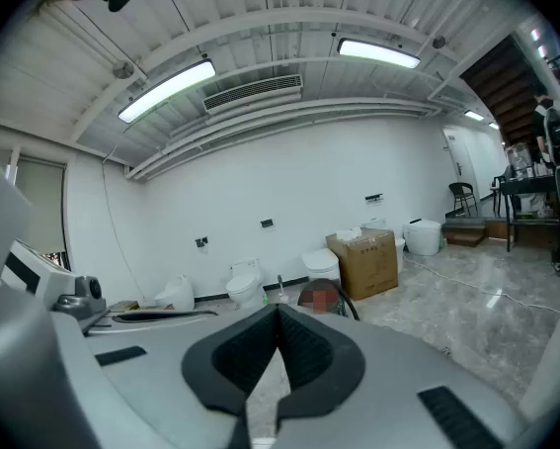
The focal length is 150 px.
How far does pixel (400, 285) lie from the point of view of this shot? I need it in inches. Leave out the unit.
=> 53.3
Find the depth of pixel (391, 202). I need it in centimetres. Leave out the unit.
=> 218.6
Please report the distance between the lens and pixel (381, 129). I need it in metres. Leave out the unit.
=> 2.171
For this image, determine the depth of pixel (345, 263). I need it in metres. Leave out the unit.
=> 1.481
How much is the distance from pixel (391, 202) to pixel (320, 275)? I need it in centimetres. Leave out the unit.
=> 189.3
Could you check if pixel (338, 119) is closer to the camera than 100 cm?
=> nope
